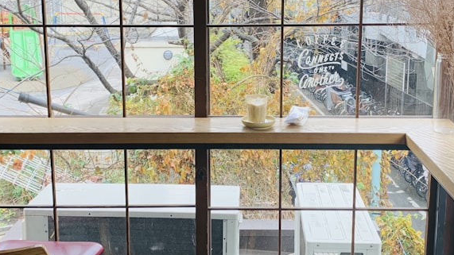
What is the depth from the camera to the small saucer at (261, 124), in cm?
224.8
